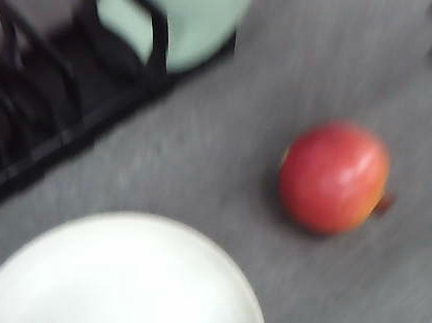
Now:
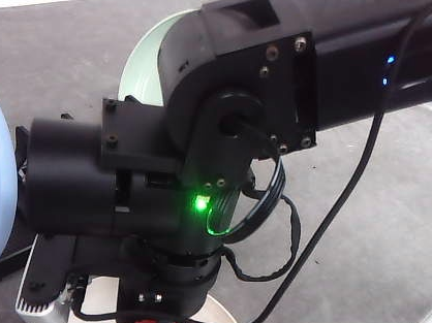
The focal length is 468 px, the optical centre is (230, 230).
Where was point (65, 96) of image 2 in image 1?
out of view
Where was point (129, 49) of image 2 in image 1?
out of view
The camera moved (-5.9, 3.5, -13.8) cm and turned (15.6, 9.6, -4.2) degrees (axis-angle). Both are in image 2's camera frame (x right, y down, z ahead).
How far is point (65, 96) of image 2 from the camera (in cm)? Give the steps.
Match in image 1: out of view, so can't triangulate
Estimated depth ≈ 66.0 cm
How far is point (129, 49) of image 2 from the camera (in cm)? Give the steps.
Match in image 1: out of view, so can't triangulate
Estimated depth ≈ 79.0 cm
